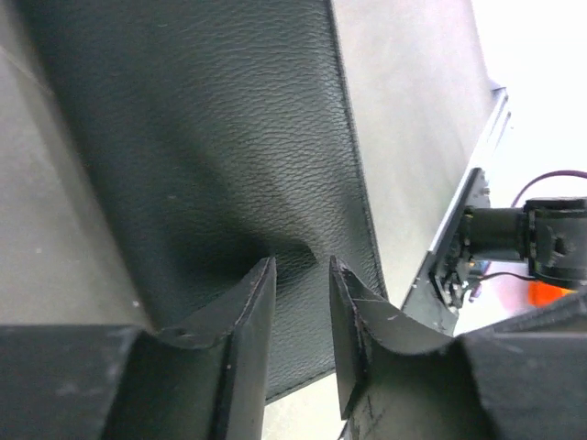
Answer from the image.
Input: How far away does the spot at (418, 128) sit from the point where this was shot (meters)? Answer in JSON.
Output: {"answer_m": 0.362}
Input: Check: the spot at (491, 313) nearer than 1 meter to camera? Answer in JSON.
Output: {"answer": true}
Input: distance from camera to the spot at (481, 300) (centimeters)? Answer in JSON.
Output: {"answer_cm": 50.3}
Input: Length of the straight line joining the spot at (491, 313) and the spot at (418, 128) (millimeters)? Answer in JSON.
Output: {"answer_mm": 336}
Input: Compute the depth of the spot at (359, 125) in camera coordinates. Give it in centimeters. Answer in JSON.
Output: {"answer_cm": 28.3}
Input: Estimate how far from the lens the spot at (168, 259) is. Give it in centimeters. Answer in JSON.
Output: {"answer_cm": 14.1}
